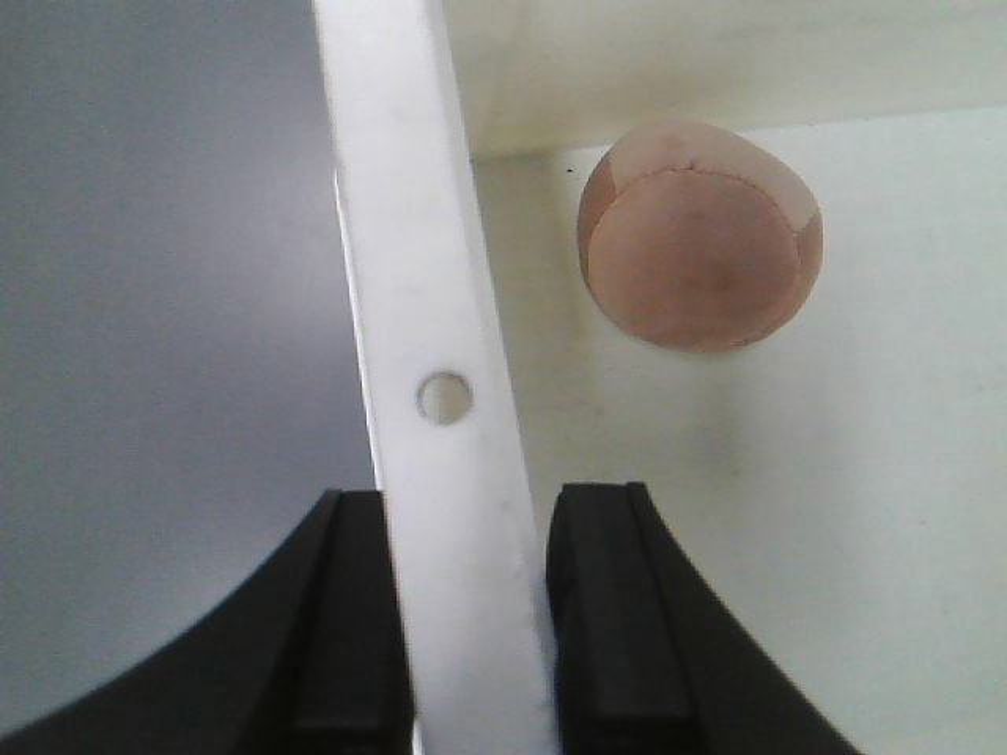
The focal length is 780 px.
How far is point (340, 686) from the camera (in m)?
0.076
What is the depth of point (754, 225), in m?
0.291
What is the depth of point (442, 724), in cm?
8.3
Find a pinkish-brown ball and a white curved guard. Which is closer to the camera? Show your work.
Pinkish-brown ball: pixel (697, 227), depth: about 29.1 cm
White curved guard: pixel (452, 480), depth: about 9.0 cm
Comparison: 9.0 < 29.1
Closer to the camera: white curved guard
